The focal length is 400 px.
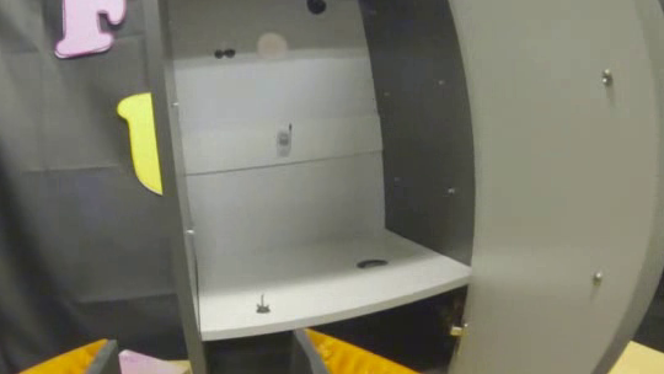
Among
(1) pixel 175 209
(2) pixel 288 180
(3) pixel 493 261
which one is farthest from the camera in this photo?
(2) pixel 288 180

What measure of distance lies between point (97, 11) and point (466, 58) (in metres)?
0.994

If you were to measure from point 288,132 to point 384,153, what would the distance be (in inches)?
7.73

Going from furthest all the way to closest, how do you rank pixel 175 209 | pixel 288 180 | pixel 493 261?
1. pixel 288 180
2. pixel 493 261
3. pixel 175 209

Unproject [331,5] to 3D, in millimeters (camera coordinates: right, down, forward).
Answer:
(21, -395, 701)

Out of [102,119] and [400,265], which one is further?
[102,119]

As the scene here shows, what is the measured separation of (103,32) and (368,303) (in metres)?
1.016

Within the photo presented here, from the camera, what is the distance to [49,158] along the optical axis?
32.15 inches

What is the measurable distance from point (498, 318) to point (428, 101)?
1.213 ft

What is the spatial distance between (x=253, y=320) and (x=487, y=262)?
308mm

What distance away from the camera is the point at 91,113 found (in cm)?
87.0

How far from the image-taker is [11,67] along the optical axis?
76.3 centimetres

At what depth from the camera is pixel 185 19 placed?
23.90 inches

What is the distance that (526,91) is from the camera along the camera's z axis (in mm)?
388

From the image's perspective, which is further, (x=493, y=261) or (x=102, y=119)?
(x=102, y=119)

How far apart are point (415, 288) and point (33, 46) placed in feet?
3.738

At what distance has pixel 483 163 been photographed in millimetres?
483

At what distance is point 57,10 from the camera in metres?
0.816

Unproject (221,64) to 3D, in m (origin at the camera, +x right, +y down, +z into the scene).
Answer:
(-0.188, -0.246, 0.643)

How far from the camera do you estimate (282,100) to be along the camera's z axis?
691mm

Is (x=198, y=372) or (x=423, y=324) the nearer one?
(x=198, y=372)

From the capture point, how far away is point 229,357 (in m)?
0.659

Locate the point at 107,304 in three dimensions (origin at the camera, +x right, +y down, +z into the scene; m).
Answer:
(-0.560, 0.381, 0.884)
